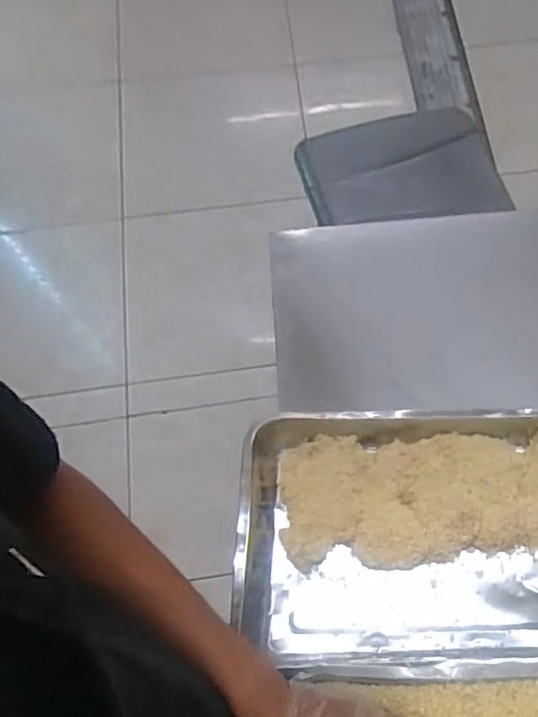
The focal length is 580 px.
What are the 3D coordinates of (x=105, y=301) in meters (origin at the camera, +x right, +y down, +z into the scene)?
(-0.516, -0.139, 2.377)

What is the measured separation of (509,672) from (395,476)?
0.801ft

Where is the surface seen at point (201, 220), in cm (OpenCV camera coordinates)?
(-16.5, -37.0, 210.7)

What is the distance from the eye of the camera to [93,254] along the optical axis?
91.40 inches

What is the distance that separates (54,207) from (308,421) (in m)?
1.942

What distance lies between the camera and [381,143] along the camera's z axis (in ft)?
4.646

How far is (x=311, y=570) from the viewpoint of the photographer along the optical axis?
59.8 cm

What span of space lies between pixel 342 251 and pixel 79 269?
1672 millimetres

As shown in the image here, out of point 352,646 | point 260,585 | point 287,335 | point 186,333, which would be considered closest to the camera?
point 352,646

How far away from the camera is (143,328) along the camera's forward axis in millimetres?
2009

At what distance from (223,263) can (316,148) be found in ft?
1.979

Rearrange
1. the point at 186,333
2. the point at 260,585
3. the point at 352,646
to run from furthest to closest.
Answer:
the point at 186,333
the point at 260,585
the point at 352,646

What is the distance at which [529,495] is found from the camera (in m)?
0.577

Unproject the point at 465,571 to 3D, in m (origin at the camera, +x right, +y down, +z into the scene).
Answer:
(0.207, 0.225, 0.572)

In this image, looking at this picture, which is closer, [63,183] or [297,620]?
[297,620]

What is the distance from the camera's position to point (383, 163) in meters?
1.389

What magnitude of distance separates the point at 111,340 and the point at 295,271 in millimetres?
1672

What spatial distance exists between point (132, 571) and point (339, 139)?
4.014 feet

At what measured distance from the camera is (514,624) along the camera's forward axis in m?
0.519

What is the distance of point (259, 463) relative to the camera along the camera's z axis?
0.683 m

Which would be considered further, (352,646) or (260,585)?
(260,585)

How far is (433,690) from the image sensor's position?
1.534 feet
